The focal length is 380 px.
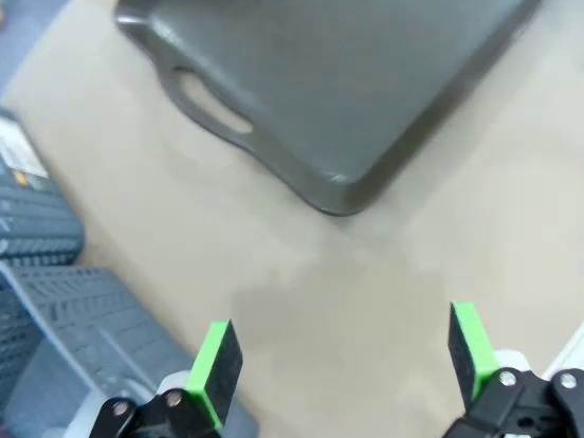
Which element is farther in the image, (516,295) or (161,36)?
(161,36)

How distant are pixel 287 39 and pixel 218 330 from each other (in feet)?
0.792

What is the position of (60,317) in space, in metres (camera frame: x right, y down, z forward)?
(-0.137, 0.058, 0.194)

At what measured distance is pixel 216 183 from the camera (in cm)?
29.6

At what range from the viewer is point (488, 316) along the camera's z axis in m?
0.269

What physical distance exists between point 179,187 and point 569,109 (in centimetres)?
33.7

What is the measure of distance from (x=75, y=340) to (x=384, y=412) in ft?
0.768

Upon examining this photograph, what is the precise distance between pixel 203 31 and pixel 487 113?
244 mm

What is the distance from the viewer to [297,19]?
285mm

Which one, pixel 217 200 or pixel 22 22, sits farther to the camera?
pixel 22 22

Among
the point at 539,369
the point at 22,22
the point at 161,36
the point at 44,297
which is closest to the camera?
the point at 44,297

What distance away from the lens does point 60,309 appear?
20.1 centimetres

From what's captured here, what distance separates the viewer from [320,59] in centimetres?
28.2

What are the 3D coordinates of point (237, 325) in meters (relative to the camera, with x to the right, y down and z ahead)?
(-0.043, 0.084, 0.293)

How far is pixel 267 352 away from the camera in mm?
290

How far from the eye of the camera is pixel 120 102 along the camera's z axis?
0.309 meters

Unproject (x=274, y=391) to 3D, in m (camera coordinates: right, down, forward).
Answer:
(-0.015, 0.139, 0.289)

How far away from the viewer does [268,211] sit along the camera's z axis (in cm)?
29.1

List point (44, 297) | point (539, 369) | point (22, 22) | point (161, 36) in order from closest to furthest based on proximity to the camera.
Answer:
point (44, 297) → point (539, 369) → point (161, 36) → point (22, 22)

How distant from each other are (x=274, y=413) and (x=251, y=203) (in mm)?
172

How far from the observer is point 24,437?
0.315 m

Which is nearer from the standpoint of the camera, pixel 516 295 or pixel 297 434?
pixel 516 295

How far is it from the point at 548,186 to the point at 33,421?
21.92 inches
